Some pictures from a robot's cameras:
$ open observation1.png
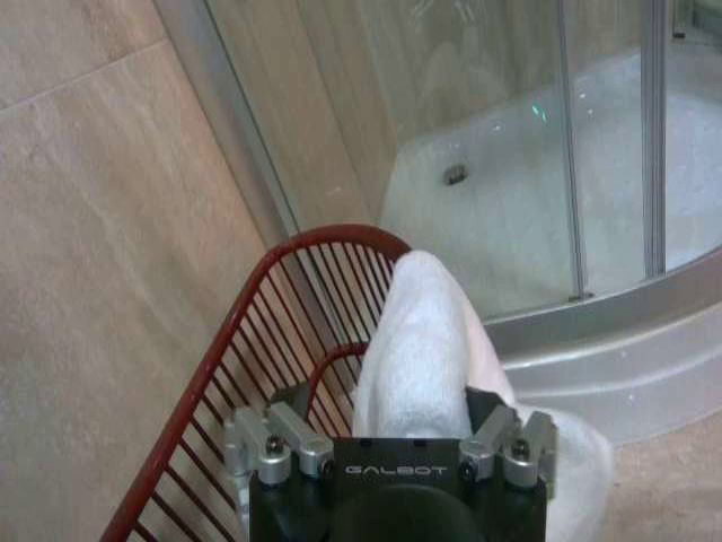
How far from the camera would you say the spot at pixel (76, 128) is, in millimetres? 299 mm
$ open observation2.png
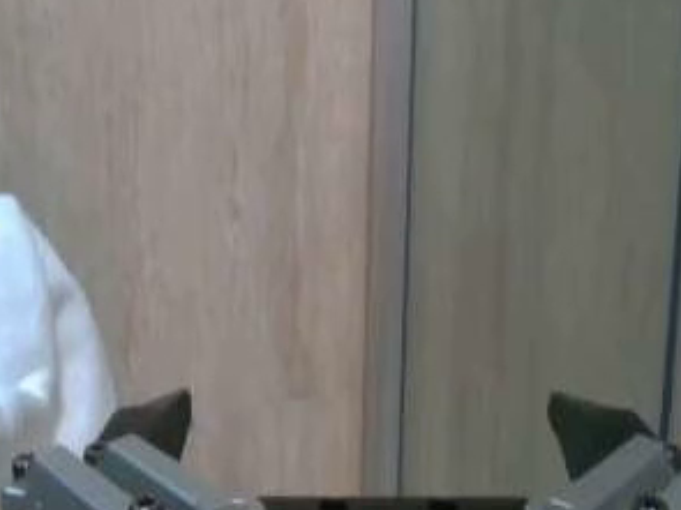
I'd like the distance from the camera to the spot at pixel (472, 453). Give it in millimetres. 633 mm
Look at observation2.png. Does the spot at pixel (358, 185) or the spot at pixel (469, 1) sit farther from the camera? the spot at pixel (358, 185)
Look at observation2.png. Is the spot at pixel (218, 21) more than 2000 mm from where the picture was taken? no
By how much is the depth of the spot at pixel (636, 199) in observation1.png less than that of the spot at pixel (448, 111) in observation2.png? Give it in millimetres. 235 mm
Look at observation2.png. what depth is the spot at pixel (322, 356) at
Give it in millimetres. 780 mm
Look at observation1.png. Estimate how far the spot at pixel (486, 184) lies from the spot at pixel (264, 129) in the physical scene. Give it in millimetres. 265 mm
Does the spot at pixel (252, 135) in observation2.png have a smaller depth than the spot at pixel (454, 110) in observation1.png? no
